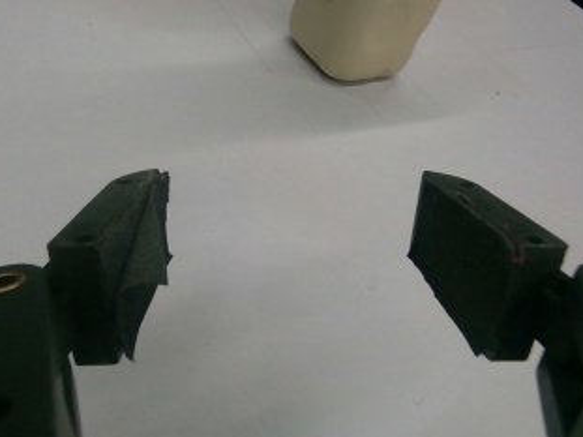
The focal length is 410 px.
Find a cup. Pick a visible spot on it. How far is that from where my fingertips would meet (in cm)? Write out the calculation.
Where the fingertips would meet: pixel (288, 207), depth ≈ 10.8 cm
Cup: pixel (360, 34), depth ≈ 27.2 cm
Ahead = object depth - fingertip depth = 27.2 - 10.8 = 16.4 cm
Right of the fingertips ≈ 5.6 cm
Down from the fingertips ≈ -12.3 cm
Distance = √(ahead² + right² + down²) = √(16.4² + 5.6² + (-12.3)²) = 21.3 cm
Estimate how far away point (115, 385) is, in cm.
14.8
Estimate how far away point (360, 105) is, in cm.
29.7
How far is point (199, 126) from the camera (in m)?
0.24
